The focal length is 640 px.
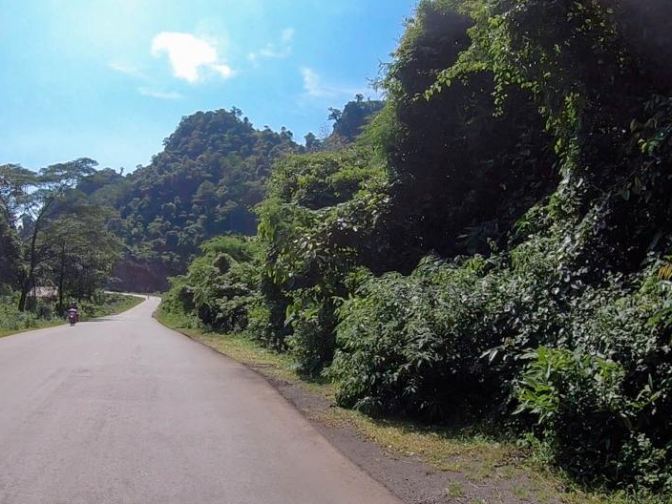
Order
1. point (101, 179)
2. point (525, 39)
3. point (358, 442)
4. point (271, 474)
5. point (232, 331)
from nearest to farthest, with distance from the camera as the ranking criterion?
point (271, 474), point (358, 442), point (525, 39), point (232, 331), point (101, 179)

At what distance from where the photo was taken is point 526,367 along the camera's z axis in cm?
711

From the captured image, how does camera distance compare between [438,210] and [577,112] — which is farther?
[438,210]

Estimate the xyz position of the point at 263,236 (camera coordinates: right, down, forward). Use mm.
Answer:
(-1792, -389, 15628)

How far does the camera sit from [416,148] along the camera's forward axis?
43.7 ft

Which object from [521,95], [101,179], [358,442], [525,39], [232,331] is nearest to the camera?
[358,442]

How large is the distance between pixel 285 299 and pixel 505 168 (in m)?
9.06

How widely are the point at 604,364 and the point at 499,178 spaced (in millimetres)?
6908

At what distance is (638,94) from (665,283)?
318 centimetres

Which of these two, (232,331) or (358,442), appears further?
(232,331)

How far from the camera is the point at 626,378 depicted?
19.6 feet

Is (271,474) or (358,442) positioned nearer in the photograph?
(271,474)

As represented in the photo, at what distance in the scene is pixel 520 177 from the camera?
39.0 ft

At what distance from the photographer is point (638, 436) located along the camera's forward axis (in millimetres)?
5664

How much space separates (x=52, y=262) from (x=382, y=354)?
53621 mm

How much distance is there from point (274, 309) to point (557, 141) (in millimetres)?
12396

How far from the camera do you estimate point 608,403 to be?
18.9 ft

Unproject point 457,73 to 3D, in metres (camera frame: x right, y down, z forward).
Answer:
(2.25, -3.35, 12.30)

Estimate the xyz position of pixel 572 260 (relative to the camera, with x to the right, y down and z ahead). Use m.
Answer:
(2.74, 0.09, 7.92)

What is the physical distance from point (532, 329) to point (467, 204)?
5306mm

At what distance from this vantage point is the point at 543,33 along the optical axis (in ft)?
27.5

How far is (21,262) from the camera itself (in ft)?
163

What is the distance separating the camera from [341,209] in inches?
546
